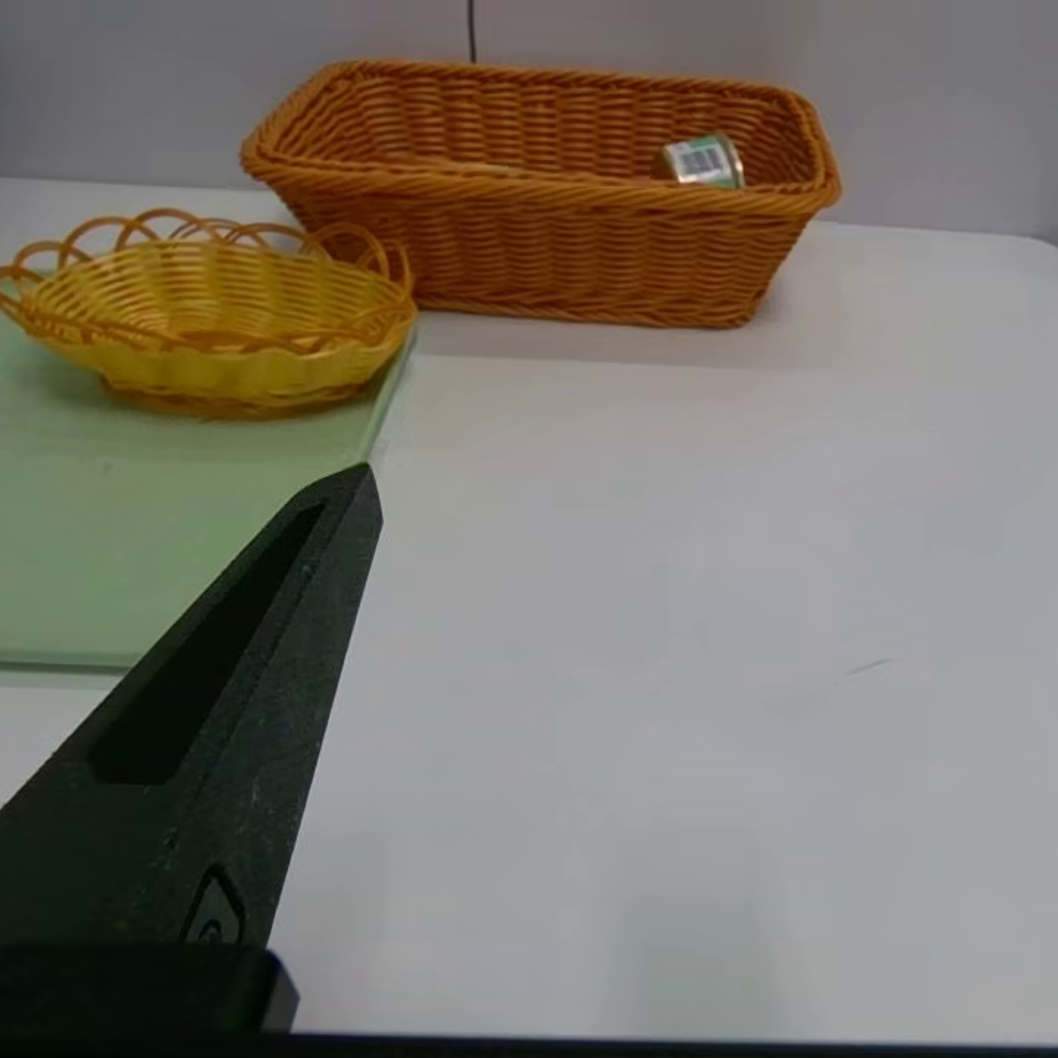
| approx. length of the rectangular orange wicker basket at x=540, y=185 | 267 mm |
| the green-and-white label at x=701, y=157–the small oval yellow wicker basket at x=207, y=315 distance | 270 mm |
